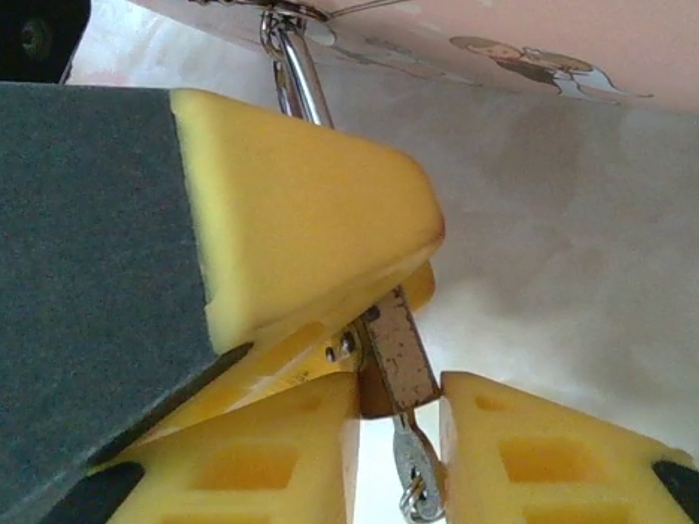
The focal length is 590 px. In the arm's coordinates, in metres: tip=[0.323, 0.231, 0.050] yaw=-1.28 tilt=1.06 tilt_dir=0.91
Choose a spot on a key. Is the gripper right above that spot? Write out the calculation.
Key: at (417, 473)
Where the gripper would land: (401, 401)
Error right in the picture ≈ 0.000 m
Error up in the picture ≈ -0.010 m
Picture right, in the arm's axes = (cos(yaw), sin(yaw)) = (cos(-1.28), sin(-1.28)) = (0.287, -0.958)
Picture up, in the arm's axes = (-sin(yaw), cos(yaw)) = (0.958, 0.287)
Move = error right × picture right + error up × picture up = 0.000 × (0.287, -0.958) + (-0.010) × (0.958, 0.287) = (-0.010, -0.003) m
Target = tip + move = (0.323, 0.231) + (-0.010, -0.003) = (0.313, 0.228) m
Distance to move = √((-0.010)² + (-0.003)²) = 0.010 m
Lined up (within 0.02 m)? 0.010 < 0.02, so yes
